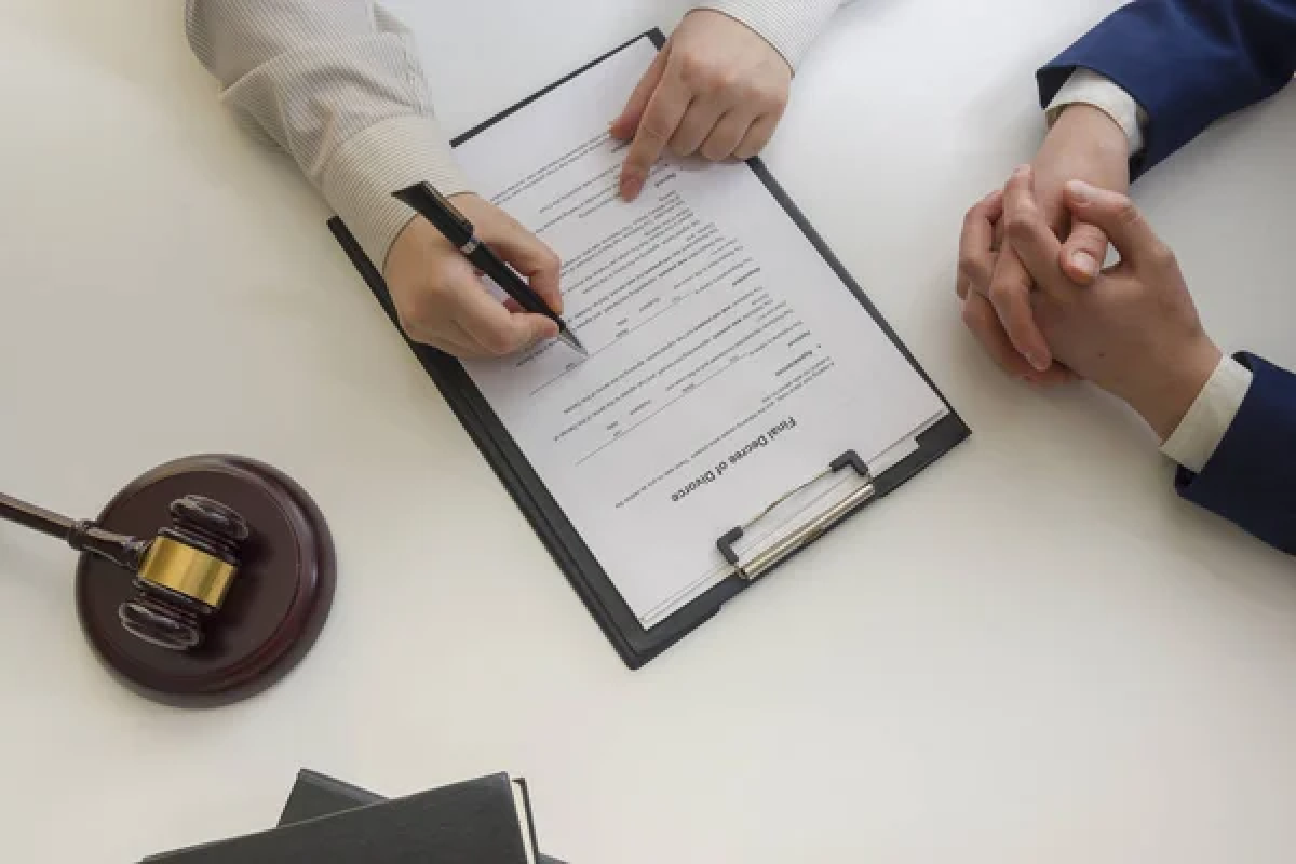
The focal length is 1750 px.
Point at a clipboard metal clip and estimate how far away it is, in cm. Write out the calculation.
Position in the image: (802, 532)
Edge pixels: (733, 567), (871, 471)
Size in pixels = √((871 − 733)² + (567 − 471)²) = 168 px
True size ≈ 9.5 cm
Distance from the camera = focal length × true size / size in pixels = 1750 × 9.5 / 168 = 99.0 cm
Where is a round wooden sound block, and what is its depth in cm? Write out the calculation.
Position in the image: (253, 597)
Edge pixels: (126, 683), (305, 493)
Size in pixels = √((305 − 126)² + (683 − 493)²) = 261 px
True size ≈ 14.5 cm
Distance from the camera = focal length × true size / size in pixels = 1750 × 14.5 / 261 = 97.2 cm
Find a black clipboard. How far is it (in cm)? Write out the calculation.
Position in the image: (545, 502)
Edge pixels: (329, 225), (834, 523)
Size in pixels = √((834 − 329)² + (523 − 225)²) = 586 px
True size ≈ 33.7 cm
Distance from the camera = focal length × true size / size in pixels = 1750 × 33.7 / 586 = 100.6 cm
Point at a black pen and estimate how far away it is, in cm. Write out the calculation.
Position in the image: (482, 255)
Edge pixels: (409, 186), (588, 355)
Size in pixels = √((588 − 409)² + (355 − 186)²) = 246 px
True size ≈ 13.6 cm
Distance from the camera = focal length × true size / size in pixels = 1750 × 13.6 / 246 = 96.7 cm
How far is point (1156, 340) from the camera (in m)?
1.01
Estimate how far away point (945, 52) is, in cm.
112.0
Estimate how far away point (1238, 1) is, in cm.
109.0
